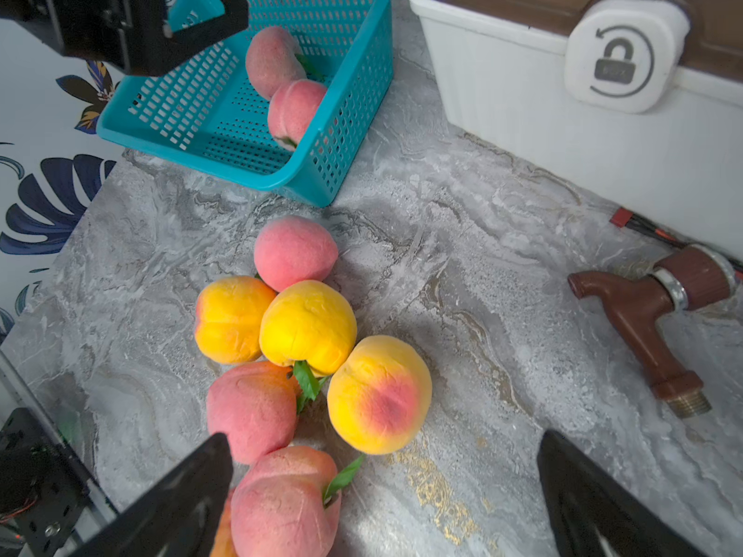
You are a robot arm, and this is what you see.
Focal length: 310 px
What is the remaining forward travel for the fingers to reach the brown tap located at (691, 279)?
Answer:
11.9 cm.
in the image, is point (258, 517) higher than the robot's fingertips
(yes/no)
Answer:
No.
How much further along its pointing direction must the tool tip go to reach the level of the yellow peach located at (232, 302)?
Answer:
17.8 cm.
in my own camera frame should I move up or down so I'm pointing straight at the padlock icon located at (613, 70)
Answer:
Up.
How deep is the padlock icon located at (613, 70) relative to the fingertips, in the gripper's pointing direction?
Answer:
12.4 cm.
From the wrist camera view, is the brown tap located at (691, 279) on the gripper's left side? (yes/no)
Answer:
No.
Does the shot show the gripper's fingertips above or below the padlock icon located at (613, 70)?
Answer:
Below.
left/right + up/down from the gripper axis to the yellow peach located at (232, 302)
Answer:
Left by 14.3 cm, down by 6.2 cm.
